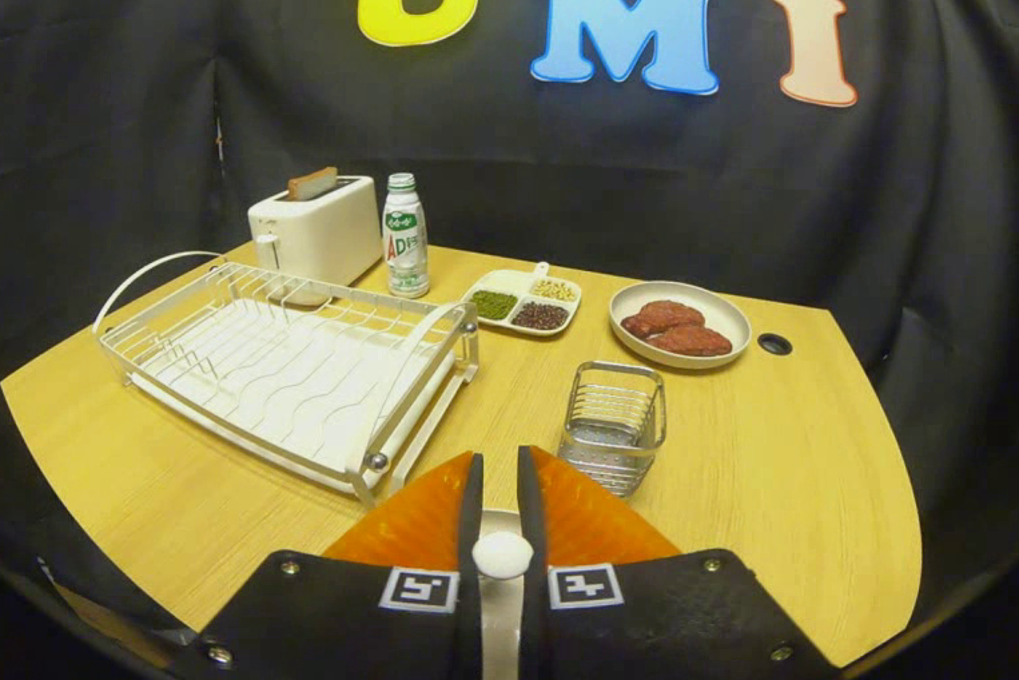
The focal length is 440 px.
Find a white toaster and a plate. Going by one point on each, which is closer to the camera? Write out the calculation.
White toaster: pixel (319, 233), depth ≈ 52.9 cm
Plate: pixel (510, 282), depth ≈ 64.3 cm
Depths: 52.9 < 64.3
Closer to the camera: white toaster
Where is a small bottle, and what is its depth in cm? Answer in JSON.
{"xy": [403, 209], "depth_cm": 54.6}
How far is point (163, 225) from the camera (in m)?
0.763
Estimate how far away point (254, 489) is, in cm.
28.0
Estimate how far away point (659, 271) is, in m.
0.787
